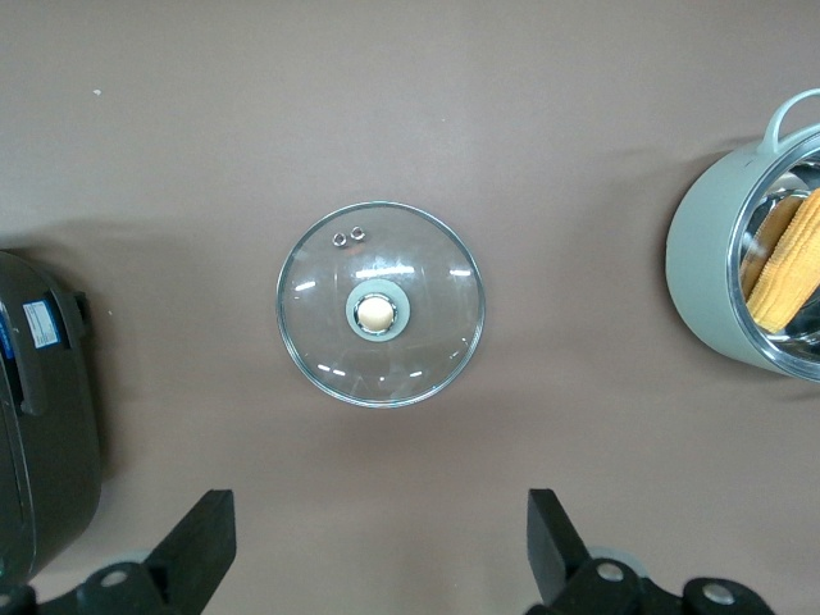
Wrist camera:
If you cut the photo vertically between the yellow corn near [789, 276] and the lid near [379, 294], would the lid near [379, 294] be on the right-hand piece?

No

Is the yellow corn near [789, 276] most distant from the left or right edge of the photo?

Left

